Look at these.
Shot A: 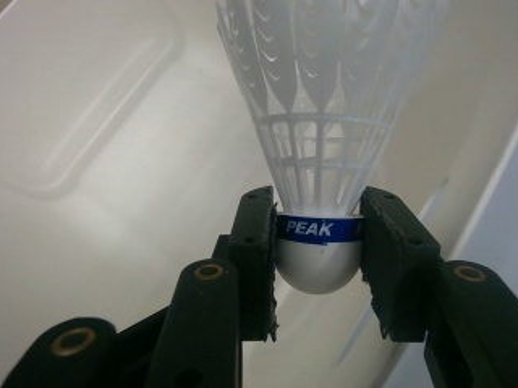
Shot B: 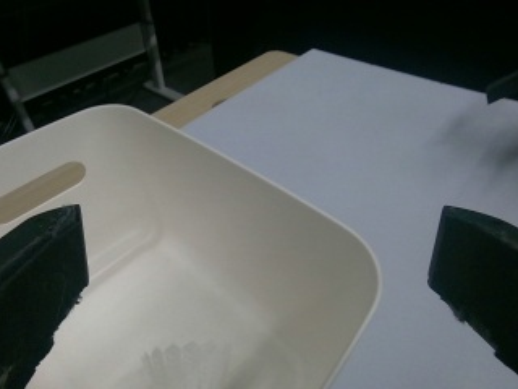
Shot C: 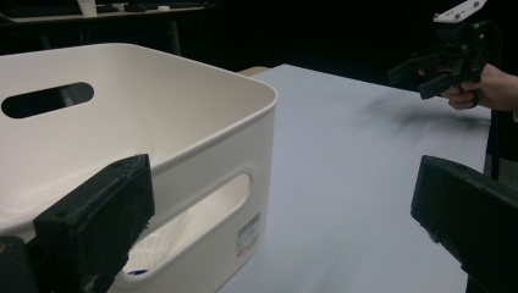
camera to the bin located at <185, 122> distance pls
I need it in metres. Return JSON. {"result_m": 0.289}
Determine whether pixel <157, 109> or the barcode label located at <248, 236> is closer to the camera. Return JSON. {"result": "barcode label located at <248, 236>"}
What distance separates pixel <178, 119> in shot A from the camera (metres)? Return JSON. {"result_m": 0.276}
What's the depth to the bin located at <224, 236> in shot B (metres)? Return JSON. {"result_m": 0.287}
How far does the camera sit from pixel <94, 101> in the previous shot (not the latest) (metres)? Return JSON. {"result_m": 1.979}
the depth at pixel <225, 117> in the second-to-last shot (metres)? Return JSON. {"result_m": 0.562}
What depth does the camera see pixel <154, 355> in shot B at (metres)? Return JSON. {"result_m": 0.281}
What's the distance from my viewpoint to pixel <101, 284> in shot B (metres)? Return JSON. {"result_m": 0.324}
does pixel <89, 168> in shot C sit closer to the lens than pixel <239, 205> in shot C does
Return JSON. {"result": false}
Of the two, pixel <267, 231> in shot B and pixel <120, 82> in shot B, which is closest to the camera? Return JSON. {"result": "pixel <267, 231> in shot B"}
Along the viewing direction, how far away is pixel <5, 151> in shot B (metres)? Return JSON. {"result_m": 0.242}
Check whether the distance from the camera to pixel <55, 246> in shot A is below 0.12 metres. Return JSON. {"result": false}
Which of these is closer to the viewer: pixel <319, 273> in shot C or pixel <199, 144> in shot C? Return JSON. {"result": "pixel <199, 144> in shot C"}
